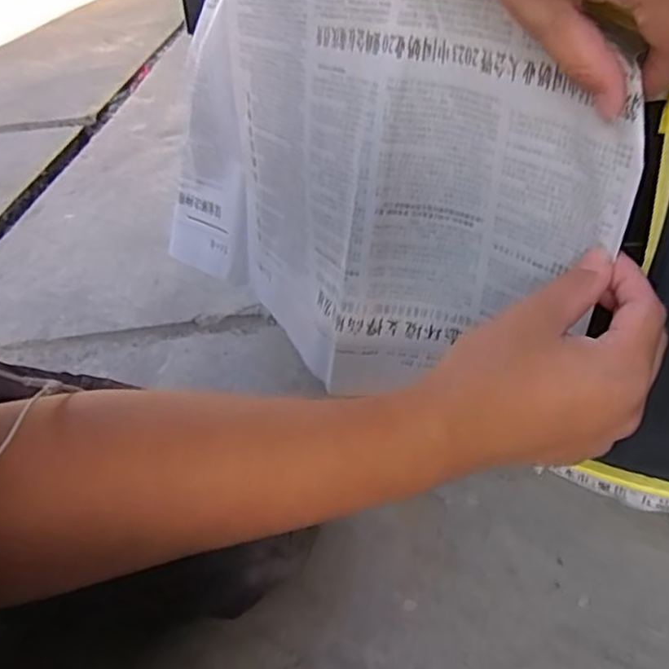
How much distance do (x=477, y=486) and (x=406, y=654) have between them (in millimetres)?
187

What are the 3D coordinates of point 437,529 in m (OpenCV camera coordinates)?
(0.100, 0.189, 0.637)

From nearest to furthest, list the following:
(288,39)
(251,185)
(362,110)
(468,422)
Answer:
(468,422)
(362,110)
(288,39)
(251,185)

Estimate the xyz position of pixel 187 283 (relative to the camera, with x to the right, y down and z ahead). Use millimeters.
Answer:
(-250, -86, 1093)

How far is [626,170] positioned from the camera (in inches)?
11.91

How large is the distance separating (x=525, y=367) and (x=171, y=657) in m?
0.43

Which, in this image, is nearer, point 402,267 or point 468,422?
point 468,422

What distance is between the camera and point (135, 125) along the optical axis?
74.02 inches

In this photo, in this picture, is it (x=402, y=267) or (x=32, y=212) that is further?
(x=32, y=212)

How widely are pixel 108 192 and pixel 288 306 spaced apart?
106.9cm

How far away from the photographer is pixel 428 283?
1.396 ft

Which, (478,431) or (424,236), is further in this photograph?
(424,236)

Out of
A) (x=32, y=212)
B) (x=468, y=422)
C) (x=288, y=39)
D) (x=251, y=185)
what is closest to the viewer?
(x=468, y=422)

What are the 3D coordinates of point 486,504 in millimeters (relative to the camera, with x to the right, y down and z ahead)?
(151, 170, 654)

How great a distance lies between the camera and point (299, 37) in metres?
0.42

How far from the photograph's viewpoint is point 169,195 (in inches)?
55.00

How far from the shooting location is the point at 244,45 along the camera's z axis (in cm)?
49.1

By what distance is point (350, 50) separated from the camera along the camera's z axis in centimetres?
38.4

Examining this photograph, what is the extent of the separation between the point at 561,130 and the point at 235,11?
0.953 feet

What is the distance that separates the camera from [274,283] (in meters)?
0.57

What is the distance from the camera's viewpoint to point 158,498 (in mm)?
278

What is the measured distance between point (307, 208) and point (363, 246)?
7.5 centimetres

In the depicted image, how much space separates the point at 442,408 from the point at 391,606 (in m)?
0.36
